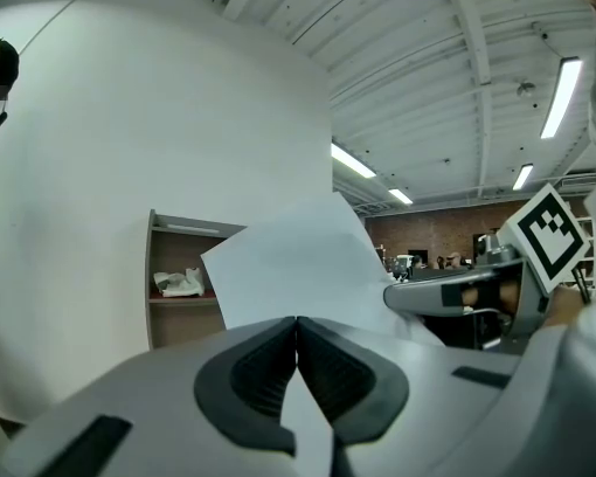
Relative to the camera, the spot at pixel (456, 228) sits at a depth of 145 inches.
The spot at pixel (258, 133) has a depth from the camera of 30 inches.
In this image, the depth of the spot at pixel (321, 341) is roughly 3 inches.
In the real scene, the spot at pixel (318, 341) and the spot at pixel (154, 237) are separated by 26 inches, point to point.
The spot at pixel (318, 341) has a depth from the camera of 3 inches.
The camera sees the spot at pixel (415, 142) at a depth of 79 inches.
